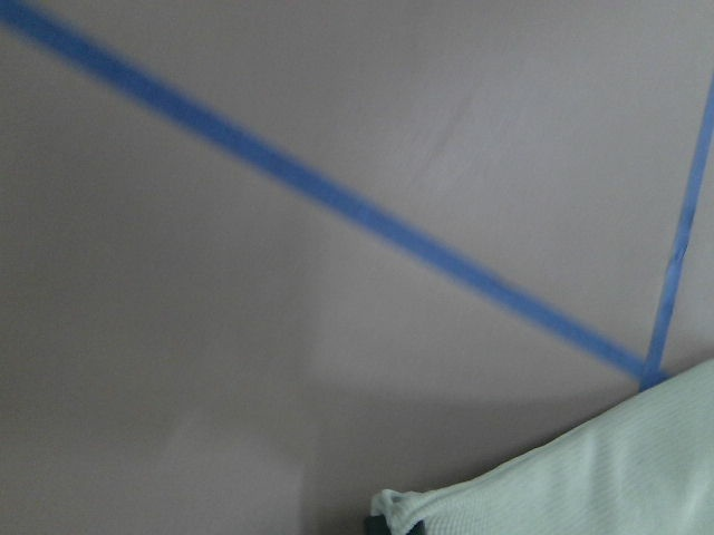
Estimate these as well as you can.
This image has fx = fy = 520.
<question>How far is the spot at (310, 343) from where the picture was taken?
[1] 12.5 cm
[2] 20.4 cm</question>
<answer>2</answer>
<question>Figure out whether the spot at (162, 154) or the spot at (445, 264) is nearer the camera.
[1] the spot at (445, 264)
[2] the spot at (162, 154)</question>
<answer>2</answer>
<question>Does the spot at (100, 515) sit beyond the 40 cm mark from the camera?
[1] No
[2] Yes</question>
<answer>1</answer>
